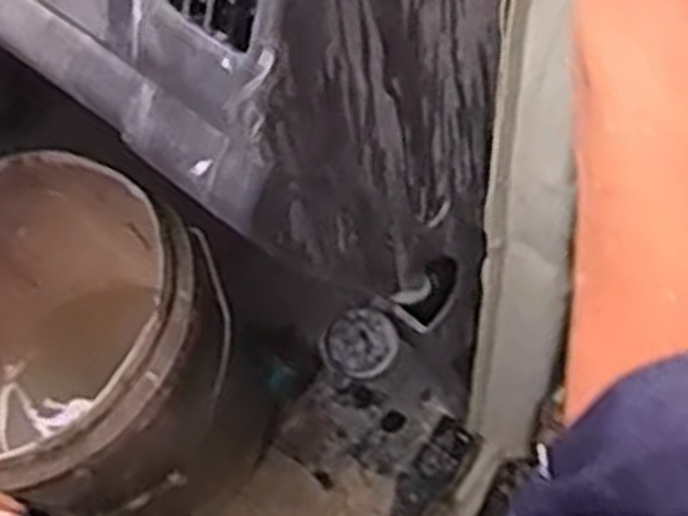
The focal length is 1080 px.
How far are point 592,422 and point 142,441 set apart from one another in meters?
0.56

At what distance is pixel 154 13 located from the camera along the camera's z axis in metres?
0.46

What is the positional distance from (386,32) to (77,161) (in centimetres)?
44.3

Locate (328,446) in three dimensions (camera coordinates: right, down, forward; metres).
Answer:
(-0.015, 0.175, 1.004)

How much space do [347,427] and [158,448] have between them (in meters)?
0.23

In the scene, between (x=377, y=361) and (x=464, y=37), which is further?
(x=377, y=361)

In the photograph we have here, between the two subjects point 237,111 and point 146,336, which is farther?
point 146,336

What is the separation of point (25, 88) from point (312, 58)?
31.71 inches

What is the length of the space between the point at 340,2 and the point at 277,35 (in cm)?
3.4

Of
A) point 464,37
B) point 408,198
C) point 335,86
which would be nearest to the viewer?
point 335,86

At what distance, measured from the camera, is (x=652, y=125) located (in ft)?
0.93

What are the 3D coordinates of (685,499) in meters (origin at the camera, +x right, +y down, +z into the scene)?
(0.088, 0.062, 0.283)

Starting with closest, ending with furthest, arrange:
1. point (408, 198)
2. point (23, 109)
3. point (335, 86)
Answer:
point (335, 86)
point (408, 198)
point (23, 109)

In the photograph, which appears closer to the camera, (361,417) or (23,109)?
(361,417)

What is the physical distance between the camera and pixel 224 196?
488 millimetres

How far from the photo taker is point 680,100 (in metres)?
0.28

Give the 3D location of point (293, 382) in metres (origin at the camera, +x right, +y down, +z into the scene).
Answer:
(-0.048, 0.118, 1.026)

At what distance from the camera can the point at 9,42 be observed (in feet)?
1.84

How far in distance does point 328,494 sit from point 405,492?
2.76 inches

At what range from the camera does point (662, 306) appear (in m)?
0.29

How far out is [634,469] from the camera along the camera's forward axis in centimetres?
28.8

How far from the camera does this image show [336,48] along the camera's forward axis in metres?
0.46

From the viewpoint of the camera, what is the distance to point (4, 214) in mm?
876
